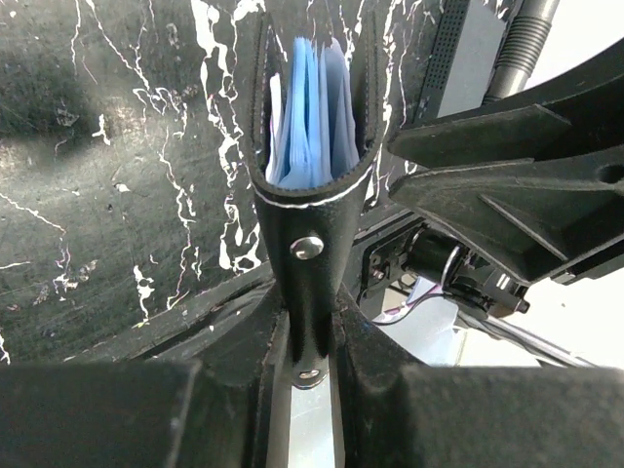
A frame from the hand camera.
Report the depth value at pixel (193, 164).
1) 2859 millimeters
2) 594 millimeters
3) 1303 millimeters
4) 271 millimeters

4)

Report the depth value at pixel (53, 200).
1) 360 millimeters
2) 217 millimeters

2)

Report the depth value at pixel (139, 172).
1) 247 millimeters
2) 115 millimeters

1)

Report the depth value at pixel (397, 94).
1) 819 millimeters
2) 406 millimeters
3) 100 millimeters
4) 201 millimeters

2)

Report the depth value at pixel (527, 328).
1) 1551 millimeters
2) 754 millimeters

2)

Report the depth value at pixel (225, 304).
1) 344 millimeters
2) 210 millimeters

1)

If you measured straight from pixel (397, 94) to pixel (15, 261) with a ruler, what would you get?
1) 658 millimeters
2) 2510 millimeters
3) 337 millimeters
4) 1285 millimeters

3)

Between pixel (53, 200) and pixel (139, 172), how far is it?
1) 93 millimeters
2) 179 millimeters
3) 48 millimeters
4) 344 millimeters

3)

